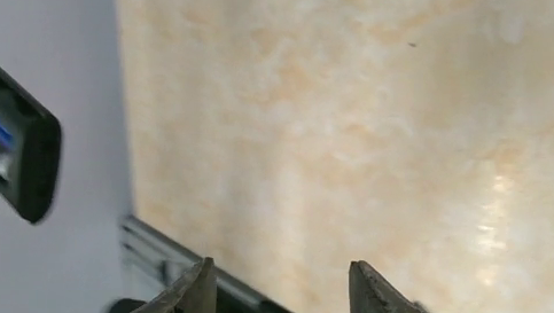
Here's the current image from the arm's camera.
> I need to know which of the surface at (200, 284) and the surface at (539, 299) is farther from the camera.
surface at (539, 299)
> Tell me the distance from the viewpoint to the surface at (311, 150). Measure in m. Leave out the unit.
0.40
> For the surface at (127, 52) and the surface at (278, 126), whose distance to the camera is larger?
surface at (127, 52)
